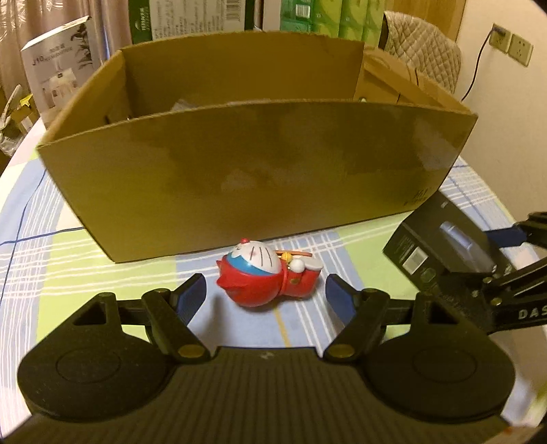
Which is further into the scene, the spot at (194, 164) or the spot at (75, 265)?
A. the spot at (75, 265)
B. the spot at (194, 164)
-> A
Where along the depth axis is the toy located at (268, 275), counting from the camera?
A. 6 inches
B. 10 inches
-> A
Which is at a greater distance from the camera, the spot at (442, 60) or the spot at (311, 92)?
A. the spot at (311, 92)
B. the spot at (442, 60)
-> B
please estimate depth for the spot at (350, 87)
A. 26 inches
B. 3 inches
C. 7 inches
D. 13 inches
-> D
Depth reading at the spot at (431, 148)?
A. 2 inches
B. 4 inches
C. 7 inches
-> C
